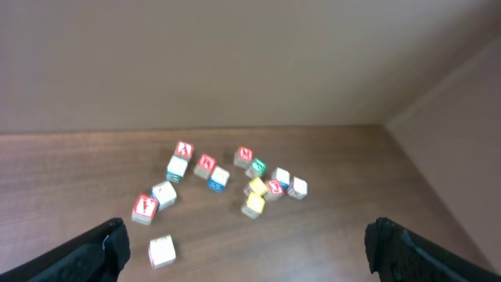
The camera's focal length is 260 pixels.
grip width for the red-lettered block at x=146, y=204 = 3.2 centimeters
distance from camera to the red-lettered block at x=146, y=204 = 39.3 centimeters
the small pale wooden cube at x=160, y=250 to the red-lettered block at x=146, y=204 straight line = 7.4 centimeters
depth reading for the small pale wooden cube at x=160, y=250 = 36.1 centimeters
